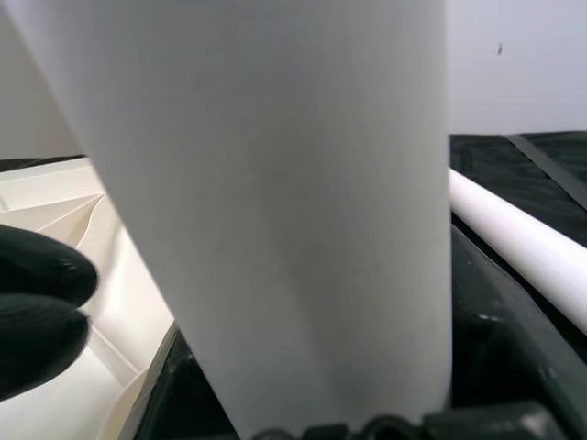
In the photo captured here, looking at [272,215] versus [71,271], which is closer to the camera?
[272,215]

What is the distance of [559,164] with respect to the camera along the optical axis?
0.45 m

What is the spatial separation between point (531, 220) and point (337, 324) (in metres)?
0.27

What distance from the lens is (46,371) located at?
0.08 m

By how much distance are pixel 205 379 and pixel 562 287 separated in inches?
9.29

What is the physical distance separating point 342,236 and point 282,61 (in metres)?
0.03

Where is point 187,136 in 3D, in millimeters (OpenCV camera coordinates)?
(-14, -10, 48)

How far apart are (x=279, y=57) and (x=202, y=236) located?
2.7 centimetres

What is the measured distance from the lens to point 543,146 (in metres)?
0.50

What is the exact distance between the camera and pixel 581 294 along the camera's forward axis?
21.1cm

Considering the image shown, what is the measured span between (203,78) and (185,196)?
16 millimetres

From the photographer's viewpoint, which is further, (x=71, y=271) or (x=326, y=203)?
(x=71, y=271)

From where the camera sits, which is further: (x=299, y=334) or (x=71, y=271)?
(x=71, y=271)

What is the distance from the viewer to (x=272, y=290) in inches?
2.24

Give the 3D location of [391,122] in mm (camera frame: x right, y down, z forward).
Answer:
(13, -13, 50)

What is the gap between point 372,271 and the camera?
5.7cm

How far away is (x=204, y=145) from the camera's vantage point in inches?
1.90

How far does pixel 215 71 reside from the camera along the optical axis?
0.04 metres

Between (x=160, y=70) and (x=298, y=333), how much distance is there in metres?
0.04

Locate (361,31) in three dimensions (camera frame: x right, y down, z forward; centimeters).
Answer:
(0.8, -2.2, 4.5)

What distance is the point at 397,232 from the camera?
0.182 ft
